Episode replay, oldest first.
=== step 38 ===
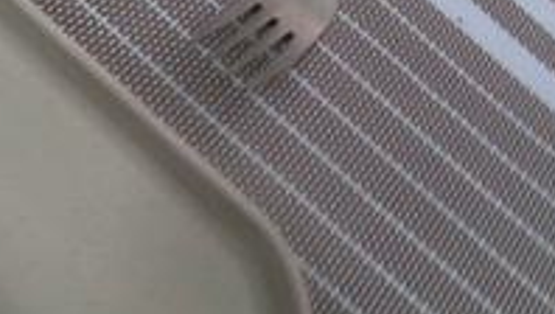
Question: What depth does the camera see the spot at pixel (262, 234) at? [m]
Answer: approx. 0.136 meters

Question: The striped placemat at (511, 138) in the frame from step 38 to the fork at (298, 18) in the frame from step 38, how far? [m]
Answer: approx. 0.071 meters

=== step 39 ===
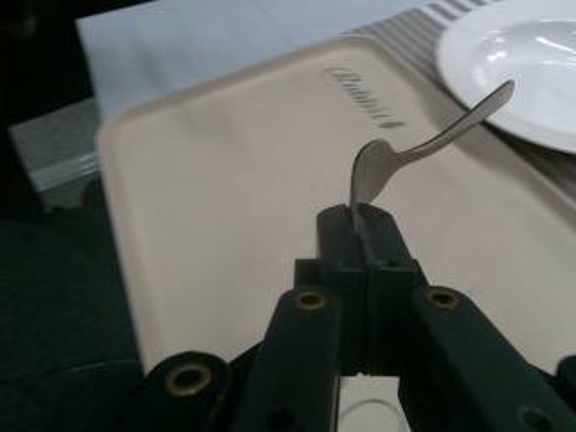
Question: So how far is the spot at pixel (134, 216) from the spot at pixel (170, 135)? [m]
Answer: approx. 0.084 meters

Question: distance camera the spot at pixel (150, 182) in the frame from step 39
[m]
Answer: approx. 0.304 meters

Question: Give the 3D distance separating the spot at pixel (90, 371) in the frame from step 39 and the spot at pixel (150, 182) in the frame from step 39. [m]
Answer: approx. 0.138 meters

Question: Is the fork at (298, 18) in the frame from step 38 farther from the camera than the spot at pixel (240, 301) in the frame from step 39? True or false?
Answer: false

